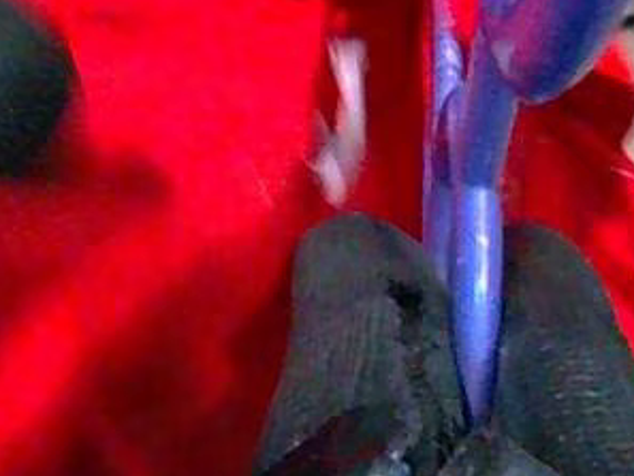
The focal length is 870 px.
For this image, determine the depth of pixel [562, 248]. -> About 8.3 centimeters
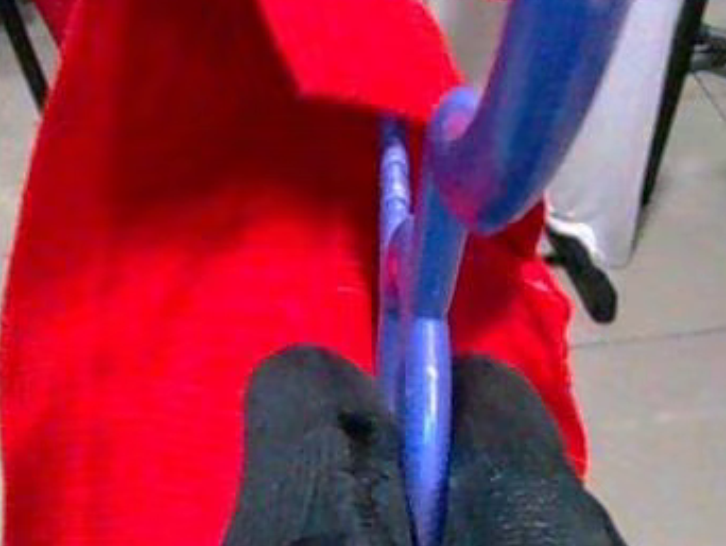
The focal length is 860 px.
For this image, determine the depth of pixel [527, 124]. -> About 6.3 centimeters
